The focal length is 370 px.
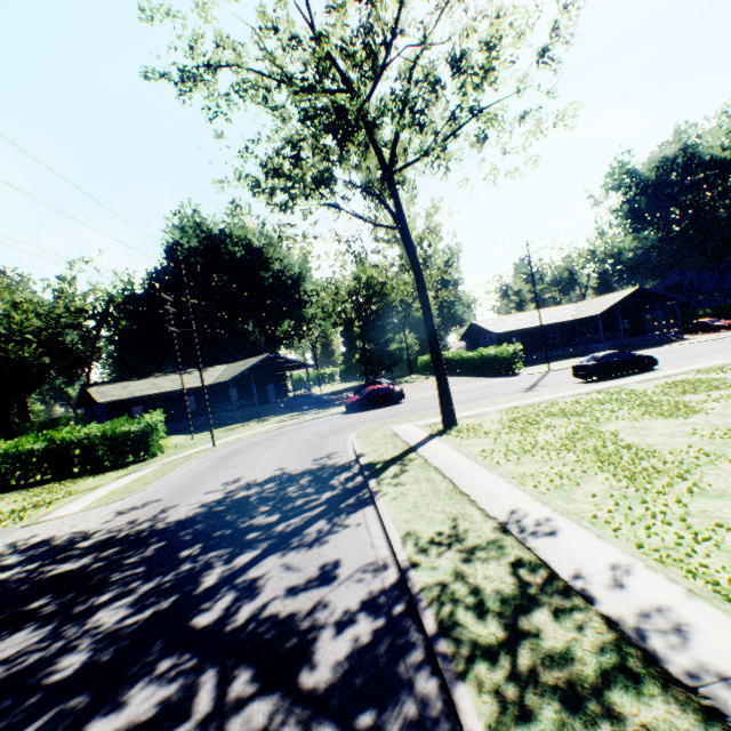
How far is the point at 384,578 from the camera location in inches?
245

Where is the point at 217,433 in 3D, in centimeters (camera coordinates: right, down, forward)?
(-1231, 565, 3041)

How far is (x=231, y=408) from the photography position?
127ft

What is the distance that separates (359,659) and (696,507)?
651cm

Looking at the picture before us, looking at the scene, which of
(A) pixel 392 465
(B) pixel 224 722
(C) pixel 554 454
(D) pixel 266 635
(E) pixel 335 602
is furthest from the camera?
(A) pixel 392 465

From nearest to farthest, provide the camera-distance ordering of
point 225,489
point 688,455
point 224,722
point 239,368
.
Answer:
point 224,722 → point 688,455 → point 225,489 → point 239,368

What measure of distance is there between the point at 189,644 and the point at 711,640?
6583mm

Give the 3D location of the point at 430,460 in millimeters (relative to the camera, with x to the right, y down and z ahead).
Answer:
(2133, 3152, 12078)

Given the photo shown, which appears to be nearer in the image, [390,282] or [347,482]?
[347,482]

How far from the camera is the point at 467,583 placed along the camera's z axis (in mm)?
5523

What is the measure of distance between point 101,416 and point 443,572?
41.1 metres

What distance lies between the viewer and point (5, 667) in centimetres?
563

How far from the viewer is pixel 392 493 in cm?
971

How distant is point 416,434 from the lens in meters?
16.4

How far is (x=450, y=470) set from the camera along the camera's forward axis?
10.8 meters

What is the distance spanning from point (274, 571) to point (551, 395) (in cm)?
1774

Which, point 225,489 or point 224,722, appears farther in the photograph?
point 225,489

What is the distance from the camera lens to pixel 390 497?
950 centimetres

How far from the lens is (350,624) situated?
207 inches

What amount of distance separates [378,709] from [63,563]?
9536 mm

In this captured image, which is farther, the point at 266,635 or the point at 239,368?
the point at 239,368

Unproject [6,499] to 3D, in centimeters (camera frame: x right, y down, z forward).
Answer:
(-1867, 698, 1900)

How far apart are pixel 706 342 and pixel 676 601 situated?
40.1 meters
